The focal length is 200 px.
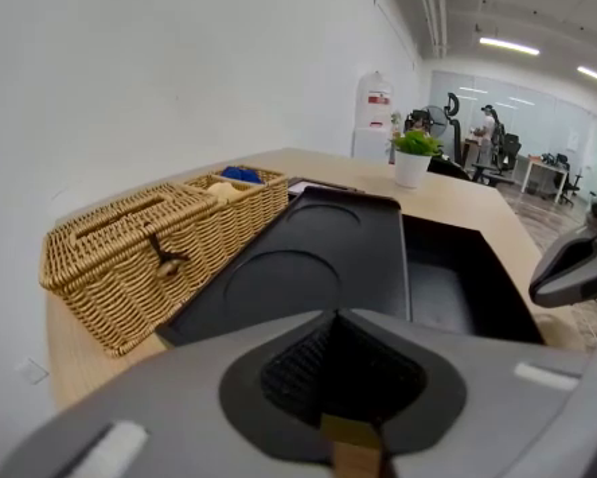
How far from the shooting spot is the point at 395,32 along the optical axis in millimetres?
1556

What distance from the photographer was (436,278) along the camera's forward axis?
227mm

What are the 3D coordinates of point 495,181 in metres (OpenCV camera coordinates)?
(1.564, -0.428, 1.127)

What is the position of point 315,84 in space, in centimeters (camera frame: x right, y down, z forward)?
(7.5, -90.7, 98.8)

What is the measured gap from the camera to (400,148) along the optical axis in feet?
1.59

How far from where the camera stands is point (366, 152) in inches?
62.11

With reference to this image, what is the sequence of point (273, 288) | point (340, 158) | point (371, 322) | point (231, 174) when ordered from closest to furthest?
1. point (371, 322)
2. point (273, 288)
3. point (231, 174)
4. point (340, 158)

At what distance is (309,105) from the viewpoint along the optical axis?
1.03 meters

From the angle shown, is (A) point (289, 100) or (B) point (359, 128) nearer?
(A) point (289, 100)

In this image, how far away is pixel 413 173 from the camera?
1.549 feet

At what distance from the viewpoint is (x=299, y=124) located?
1.02 m

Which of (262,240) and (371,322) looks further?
(262,240)

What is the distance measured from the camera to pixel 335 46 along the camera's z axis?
964mm

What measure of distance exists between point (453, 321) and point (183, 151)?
0.82 meters

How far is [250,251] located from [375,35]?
2.33 m

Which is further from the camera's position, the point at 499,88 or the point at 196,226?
the point at 499,88

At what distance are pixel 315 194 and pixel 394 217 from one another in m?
0.11

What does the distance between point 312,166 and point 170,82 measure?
550 millimetres

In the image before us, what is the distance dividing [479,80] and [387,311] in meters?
5.33

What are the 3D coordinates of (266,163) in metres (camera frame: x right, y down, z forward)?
(-0.121, -0.275, 0.717)

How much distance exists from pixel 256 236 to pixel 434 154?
520mm

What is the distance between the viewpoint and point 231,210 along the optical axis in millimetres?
228

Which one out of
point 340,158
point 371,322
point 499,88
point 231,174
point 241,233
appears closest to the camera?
point 371,322
